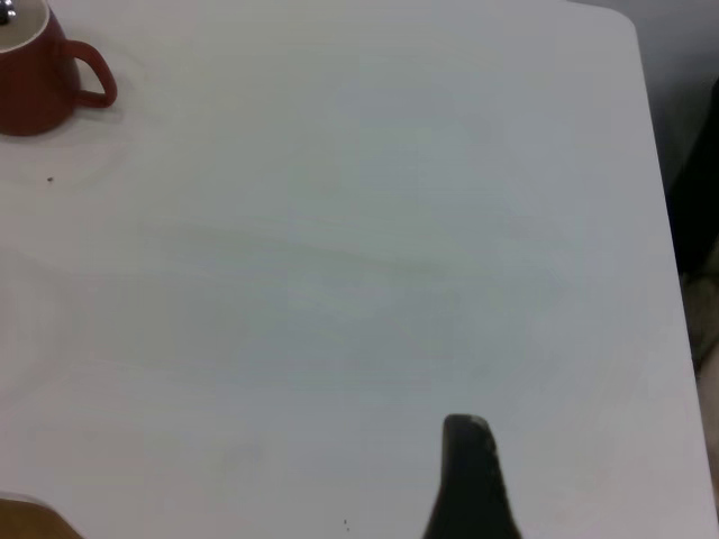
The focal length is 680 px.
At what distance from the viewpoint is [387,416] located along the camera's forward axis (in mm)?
445

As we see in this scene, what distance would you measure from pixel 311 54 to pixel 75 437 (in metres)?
0.372

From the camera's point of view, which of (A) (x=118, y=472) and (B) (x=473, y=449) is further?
(A) (x=118, y=472)

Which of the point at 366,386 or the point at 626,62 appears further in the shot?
the point at 626,62

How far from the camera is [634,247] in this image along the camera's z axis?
532mm

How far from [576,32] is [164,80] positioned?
0.384 metres

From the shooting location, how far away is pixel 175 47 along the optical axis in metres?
0.594

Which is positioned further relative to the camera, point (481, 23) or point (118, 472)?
point (481, 23)

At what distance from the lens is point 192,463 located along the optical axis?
41.8 centimetres

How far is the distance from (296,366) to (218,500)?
0.096 metres

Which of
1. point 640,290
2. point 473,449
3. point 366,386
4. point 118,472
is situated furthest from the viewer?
point 640,290

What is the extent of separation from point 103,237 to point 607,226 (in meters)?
0.381

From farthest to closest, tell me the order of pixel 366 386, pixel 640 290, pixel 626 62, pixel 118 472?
1. pixel 626 62
2. pixel 640 290
3. pixel 366 386
4. pixel 118 472

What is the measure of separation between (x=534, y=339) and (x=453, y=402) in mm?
78

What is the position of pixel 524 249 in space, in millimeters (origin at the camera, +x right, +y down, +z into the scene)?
(130, -19, 521)

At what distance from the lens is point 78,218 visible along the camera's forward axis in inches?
19.63

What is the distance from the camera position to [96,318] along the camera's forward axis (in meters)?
0.460

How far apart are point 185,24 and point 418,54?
8.20 inches

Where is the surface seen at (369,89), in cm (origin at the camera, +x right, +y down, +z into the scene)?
(1.4, -16.1, 59.2)

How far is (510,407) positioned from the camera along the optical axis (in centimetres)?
45.6

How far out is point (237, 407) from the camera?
0.438 meters

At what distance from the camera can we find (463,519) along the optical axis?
3.61 inches

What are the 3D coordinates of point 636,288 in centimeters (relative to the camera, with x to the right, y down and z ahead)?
(21.1, 0.9, 51.3)
